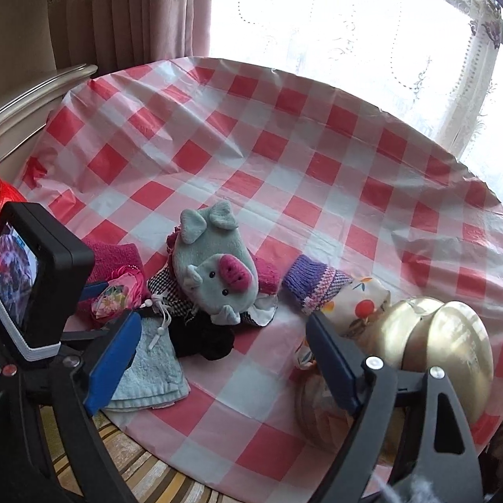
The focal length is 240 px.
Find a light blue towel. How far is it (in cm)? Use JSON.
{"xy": [155, 382], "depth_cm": 20.5}
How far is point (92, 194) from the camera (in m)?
0.376
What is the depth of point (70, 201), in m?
0.357
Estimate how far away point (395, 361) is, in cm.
10.7
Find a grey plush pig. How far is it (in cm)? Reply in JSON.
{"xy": [214, 268], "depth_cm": 22.2}
